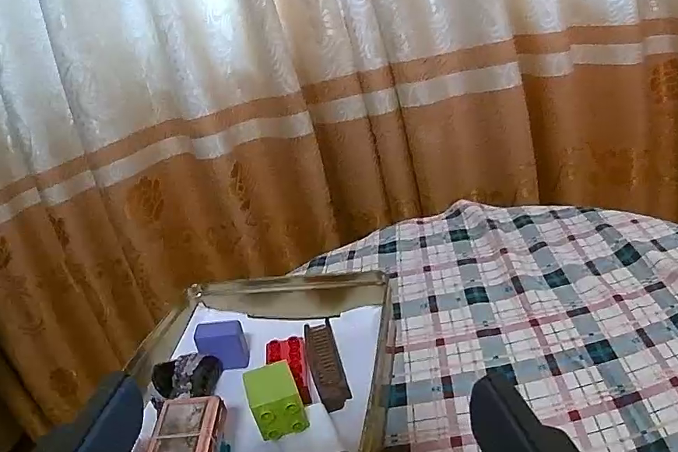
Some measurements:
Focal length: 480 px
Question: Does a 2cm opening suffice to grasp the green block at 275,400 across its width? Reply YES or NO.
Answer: NO

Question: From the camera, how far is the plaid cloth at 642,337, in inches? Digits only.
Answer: 11.7

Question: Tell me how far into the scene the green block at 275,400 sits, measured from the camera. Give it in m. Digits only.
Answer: 0.279

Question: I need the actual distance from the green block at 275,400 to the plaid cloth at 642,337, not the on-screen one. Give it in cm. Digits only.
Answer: 28.1

